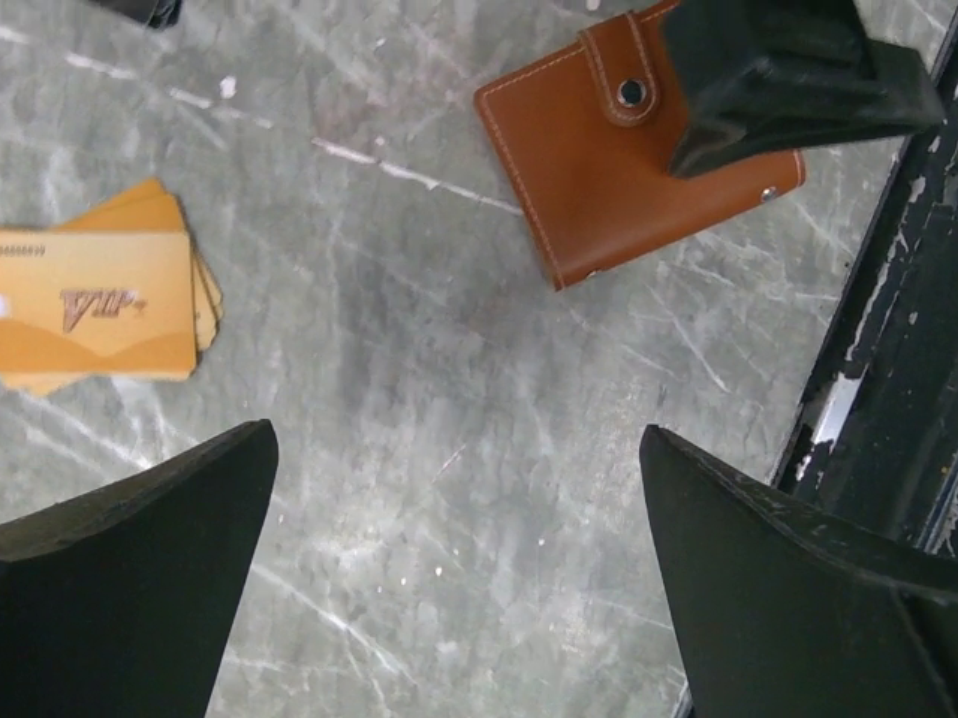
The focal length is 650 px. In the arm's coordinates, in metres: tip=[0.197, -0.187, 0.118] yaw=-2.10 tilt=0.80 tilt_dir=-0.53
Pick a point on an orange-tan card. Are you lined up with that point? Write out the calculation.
Orange-tan card: pixel (80, 295)
Where the gripper would land if lowered straight down: (466, 383)
Offset right in the image: about -0.149 m
Offset up in the image: about 0.033 m
Image right, in the arm's axes = (cos(yaw), sin(yaw)) = (cos(-2.10), sin(-2.10)) = (-0.505, -0.863)
Image up, in the arm's axes = (-sin(yaw), cos(yaw)) = (0.863, -0.505)
Move = offset right * image right + offset up * image up = -0.149 * (-0.505, -0.863) + 0.033 * (0.863, -0.505) = (0.104, 0.112) m
Goal = tip + move = (0.197, -0.187) + (0.104, 0.112) = (0.301, -0.075) m
Length of the move = sqrt(0.104^2 + 0.112^2) = 0.153 m
Lined up (within 0.02 m)? 0.153 >= 0.02, so no
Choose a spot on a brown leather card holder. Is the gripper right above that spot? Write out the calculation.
Brown leather card holder: pixel (583, 112)
Where the gripper would land if lowered straight down: (466, 383)
Offset right in the image: about 0.042 m
Offset up in the image: about 0.101 m
Image right, in the arm's axes = (cos(yaw), sin(yaw)) = (cos(-2.10), sin(-2.10)) = (-0.505, -0.863)
Image up, in the arm's axes = (-sin(yaw), cos(yaw)) = (0.863, -0.505)
Move = offset right * image right + offset up * image up = 0.042 * (-0.505, -0.863) + 0.101 * (0.863, -0.505) = (0.066, -0.087) m
Goal = tip + move = (0.197, -0.187) + (0.066, -0.087) = (0.263, -0.274) m
Length of the move = sqrt(0.066^2 + (-0.087)^2) = 0.109 m
Lined up (within 0.02 m)? 0.109 >= 0.02, so no
